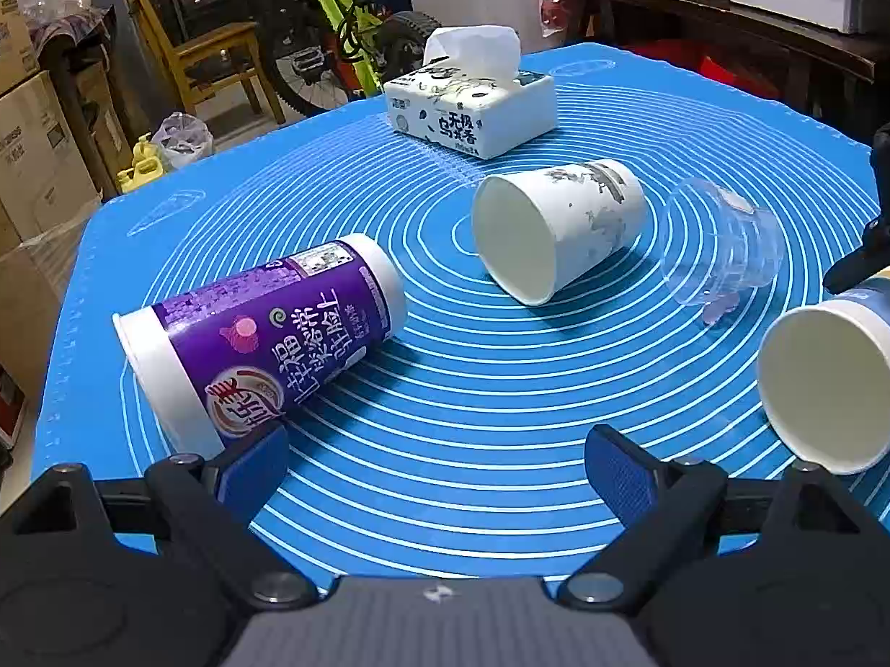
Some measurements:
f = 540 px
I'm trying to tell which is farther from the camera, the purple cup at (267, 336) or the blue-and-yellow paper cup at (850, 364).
The purple cup.
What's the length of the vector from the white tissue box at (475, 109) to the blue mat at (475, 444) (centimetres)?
26.7 cm.
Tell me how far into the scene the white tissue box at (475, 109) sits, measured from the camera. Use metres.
0.389 m.
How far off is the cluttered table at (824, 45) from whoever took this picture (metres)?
0.589 m.
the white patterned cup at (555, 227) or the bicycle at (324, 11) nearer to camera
The white patterned cup.
